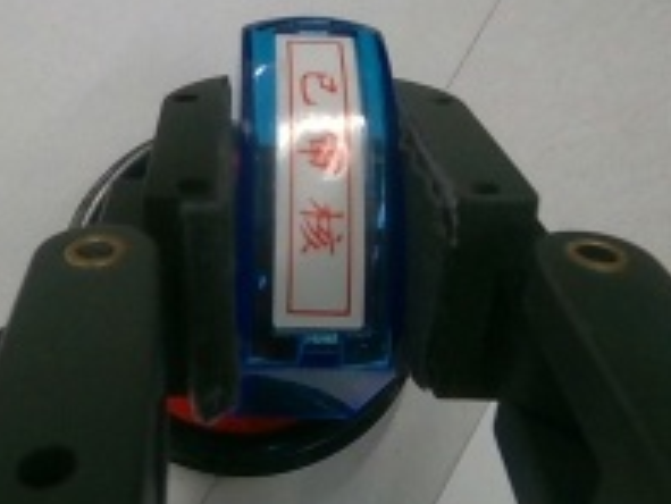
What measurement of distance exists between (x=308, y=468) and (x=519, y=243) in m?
0.074

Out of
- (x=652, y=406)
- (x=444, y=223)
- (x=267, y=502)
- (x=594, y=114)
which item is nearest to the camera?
(x=652, y=406)

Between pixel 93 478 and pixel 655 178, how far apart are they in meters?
0.160

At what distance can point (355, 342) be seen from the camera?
0.305 ft

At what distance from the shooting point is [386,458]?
14.4cm

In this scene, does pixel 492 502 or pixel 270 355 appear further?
pixel 492 502

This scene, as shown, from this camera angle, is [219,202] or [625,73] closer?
[219,202]

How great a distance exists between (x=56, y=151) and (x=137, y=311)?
0.097 metres

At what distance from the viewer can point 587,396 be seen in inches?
2.70

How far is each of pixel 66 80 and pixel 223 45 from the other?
0.121ft

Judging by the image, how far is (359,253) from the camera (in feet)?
0.301

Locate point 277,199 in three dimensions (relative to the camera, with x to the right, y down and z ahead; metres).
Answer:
(-0.007, -0.007, 0.090)

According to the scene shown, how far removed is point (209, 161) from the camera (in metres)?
0.087

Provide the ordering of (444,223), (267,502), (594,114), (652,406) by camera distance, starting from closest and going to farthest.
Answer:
(652,406) → (444,223) → (267,502) → (594,114)

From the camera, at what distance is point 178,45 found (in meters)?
0.167

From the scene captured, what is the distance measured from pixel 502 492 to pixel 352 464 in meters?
0.029

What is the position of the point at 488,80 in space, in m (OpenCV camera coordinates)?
(0.036, -0.041, 0.180)

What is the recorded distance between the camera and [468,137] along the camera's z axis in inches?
3.78

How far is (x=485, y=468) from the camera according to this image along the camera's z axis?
14.7cm

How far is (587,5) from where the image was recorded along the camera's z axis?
194mm

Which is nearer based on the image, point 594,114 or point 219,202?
point 219,202

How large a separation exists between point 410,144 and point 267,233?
2.2 centimetres

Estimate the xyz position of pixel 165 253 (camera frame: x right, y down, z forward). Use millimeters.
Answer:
(-20, 0, 83)
